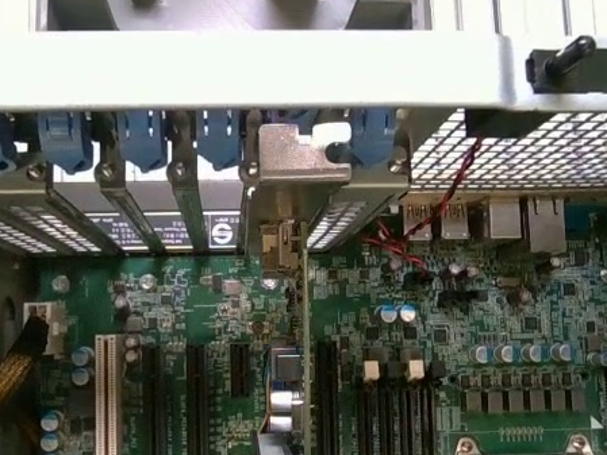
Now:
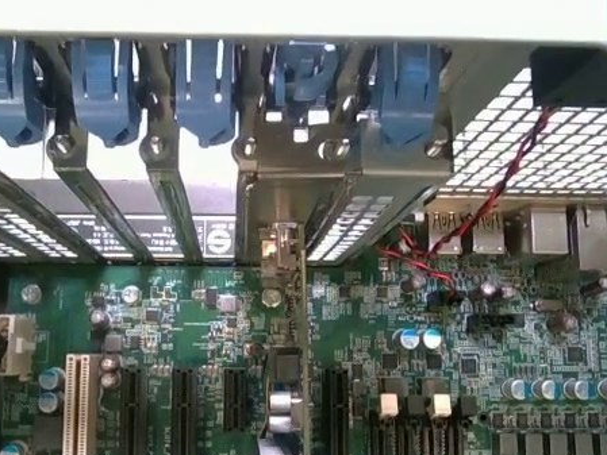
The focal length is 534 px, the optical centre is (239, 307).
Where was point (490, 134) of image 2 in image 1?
[445, 146]
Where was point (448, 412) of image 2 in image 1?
[421, 375]
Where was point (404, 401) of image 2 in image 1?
[385, 367]
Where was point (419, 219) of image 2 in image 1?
[394, 211]
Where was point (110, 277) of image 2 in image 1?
[128, 267]
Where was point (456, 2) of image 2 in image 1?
[398, 79]
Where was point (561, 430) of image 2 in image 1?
[519, 388]
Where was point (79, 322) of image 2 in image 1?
[103, 306]
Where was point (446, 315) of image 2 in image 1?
[420, 292]
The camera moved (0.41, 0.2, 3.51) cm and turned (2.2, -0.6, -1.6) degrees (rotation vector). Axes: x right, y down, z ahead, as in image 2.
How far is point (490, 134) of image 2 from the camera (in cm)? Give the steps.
Match in image 1: (445, 146)
Lens distortion: small
Without the rotation = (445, 146) rotated by (-2.2, 0.6, 1.6) degrees = (453, 173)
Parallax in y = 173 - 134 = 39 px
Pixels from centre = 173 - 307 = -134 px
Depth = (focal length × move down - pixels from centre × move ahead) / parallax = (534 × 0.2 - (-134) × 3.51) / 39 = (106.8 - (-470.34)) / 39 = 577.14 / 39 = 14.8 cm
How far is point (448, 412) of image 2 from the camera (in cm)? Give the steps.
Match in image 1: (421, 375)
Lens distortion: small
Without the rotation = (421, 375) rotated by (-2.2, 0.6, 1.6) degrees = (426, 401)
Parallax in x = 426 - 448 = -22 px
Pixels from centre = 426 - 239 = 187 px
Depth = (focal length × move right - pixels from centre × move ahead) / parallax = (534 × 0.41 - 187 × 3.51) / (-22) = (218.94 - 656.37) / (-22) = -437.43 / (-22) = 19.9 cm
